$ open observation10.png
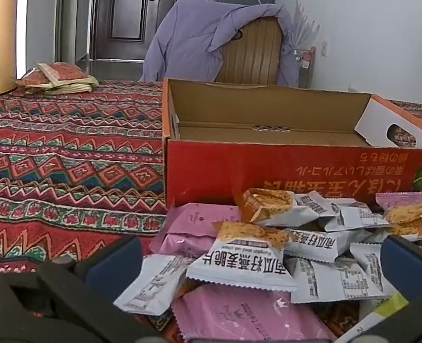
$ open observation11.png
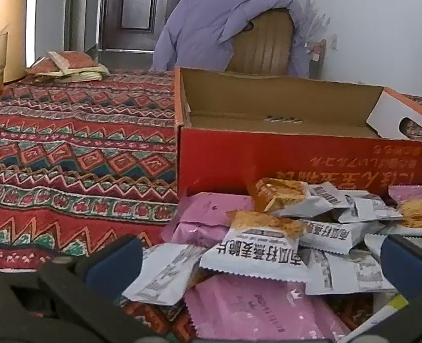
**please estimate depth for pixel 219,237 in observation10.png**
It's about 23.5 cm away.

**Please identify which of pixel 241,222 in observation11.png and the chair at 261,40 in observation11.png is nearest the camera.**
Pretty sure it's pixel 241,222 in observation11.png.

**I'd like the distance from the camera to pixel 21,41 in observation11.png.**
That's 61.4 cm.

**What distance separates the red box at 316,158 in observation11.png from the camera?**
That's 32.4 cm.

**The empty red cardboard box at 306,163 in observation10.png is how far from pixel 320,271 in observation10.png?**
11.8 cm or so.

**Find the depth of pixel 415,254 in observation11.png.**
About 10.5 cm from the camera.

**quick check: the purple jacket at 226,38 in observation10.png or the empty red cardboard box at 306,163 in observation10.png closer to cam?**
The empty red cardboard box.

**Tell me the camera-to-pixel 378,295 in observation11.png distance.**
Looks like 21.8 cm.

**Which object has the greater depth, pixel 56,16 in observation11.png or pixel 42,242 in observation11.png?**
The more distant is pixel 56,16 in observation11.png.

